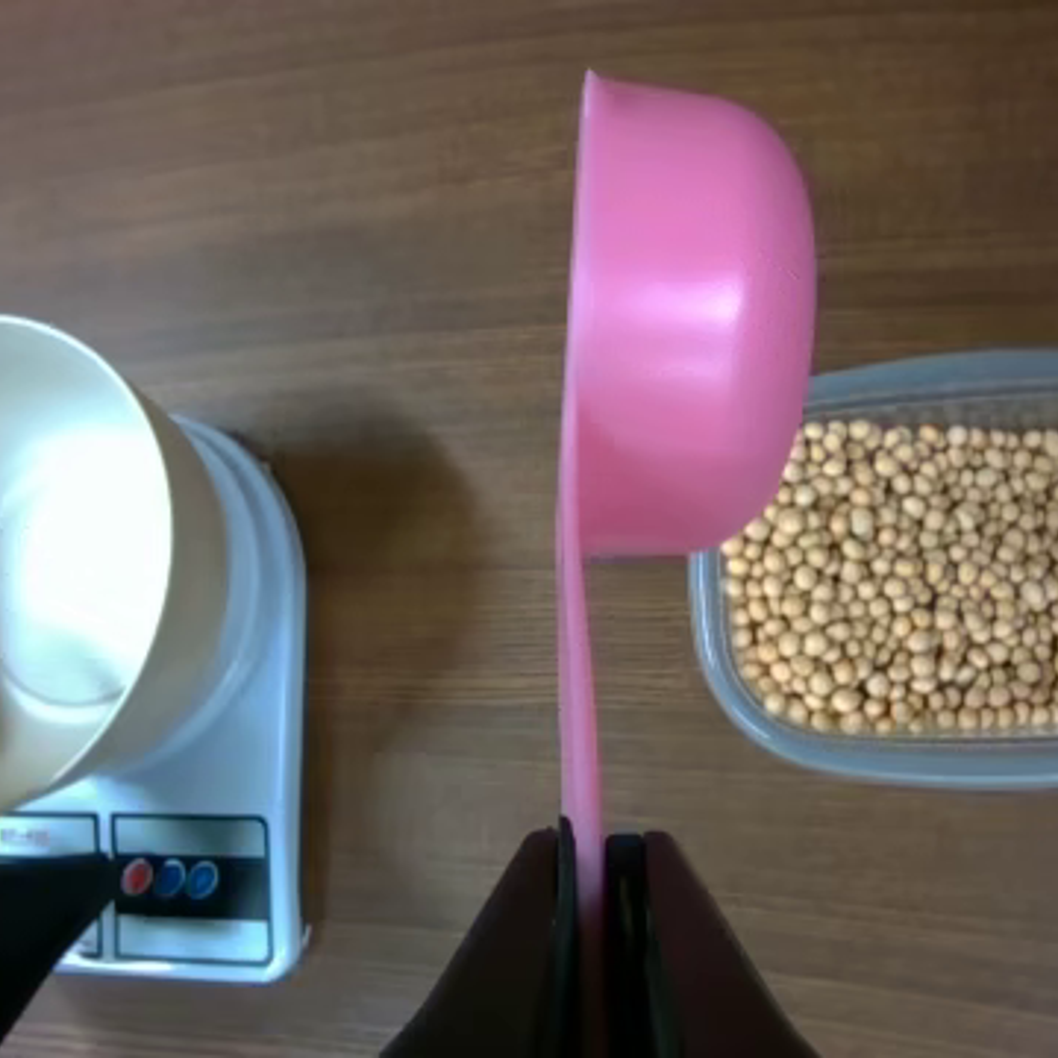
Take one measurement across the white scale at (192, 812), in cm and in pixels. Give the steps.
Physical size: about 17.5 cm
Opposite edges: (82, 970), (304, 572)
Apparent size = sqrt((304 - 82)^2 + (970 - 572)^2) = 456 px
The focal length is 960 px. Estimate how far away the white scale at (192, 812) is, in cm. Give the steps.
Distance from the camera = focal length * physical size / apparent size = 960 * 17.5 / 456 = 36.8 cm
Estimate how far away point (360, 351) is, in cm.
40.0
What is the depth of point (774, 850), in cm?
33.2
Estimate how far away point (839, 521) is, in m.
0.28
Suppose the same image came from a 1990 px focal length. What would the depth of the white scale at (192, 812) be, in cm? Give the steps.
Distance from the camera = focal length * physical size / apparent size = 1990 * 17.5 / 456 = 76.4 cm
